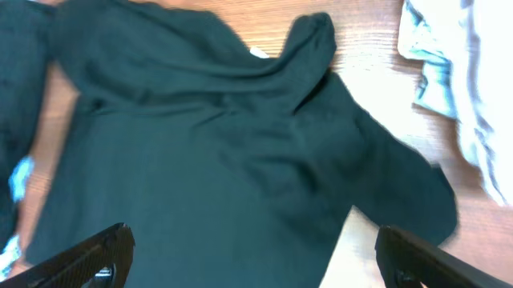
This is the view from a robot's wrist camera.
Where's the black garment located at (227, 153) relative to the claw, left or right? left
how far forward along the tool axis is the black garment located at (227, 153) relative to the finger tips
In meters, please. roughly 0.222m
